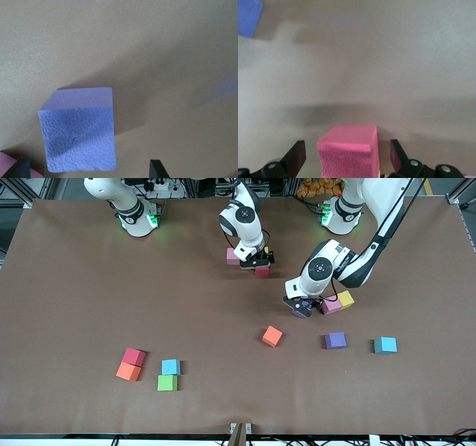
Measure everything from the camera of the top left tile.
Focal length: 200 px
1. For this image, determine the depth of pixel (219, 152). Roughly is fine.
approx. 24 cm
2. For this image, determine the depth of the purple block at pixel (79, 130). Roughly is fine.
approx. 16 cm
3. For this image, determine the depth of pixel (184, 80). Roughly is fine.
approx. 22 cm
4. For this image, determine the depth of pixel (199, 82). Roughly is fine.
approx. 22 cm
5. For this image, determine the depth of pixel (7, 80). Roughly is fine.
approx. 20 cm
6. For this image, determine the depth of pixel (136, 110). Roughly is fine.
approx. 22 cm
